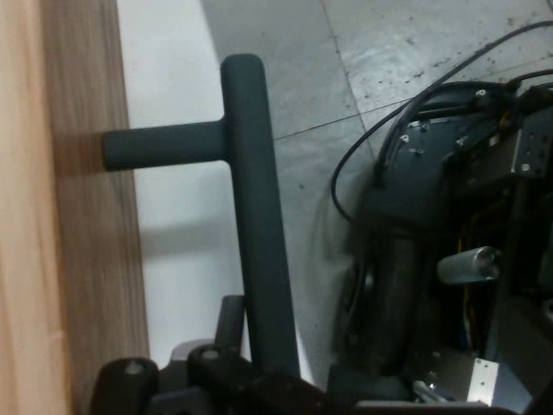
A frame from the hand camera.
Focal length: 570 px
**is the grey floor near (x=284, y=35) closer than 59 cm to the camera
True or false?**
false

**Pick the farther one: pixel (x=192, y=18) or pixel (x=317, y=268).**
pixel (x=317, y=268)

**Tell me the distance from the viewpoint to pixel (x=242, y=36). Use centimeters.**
86.0 cm

